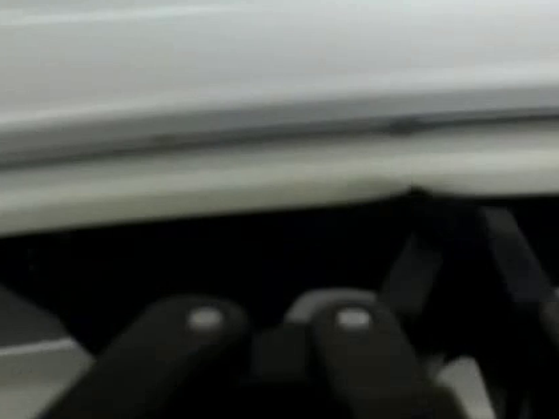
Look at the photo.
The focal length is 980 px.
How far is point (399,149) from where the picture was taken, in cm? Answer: It's roughly 17.2 centimetres from the lens.
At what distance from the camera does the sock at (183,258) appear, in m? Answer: 0.190 metres.
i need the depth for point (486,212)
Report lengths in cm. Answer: Roughly 16.7 centimetres from the viewpoint.
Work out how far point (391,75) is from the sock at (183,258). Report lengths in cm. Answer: Roughly 5.6 centimetres in a straight line.
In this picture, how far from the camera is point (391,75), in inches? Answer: 6.4 inches, roughly.
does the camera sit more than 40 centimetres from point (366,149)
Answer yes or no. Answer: No
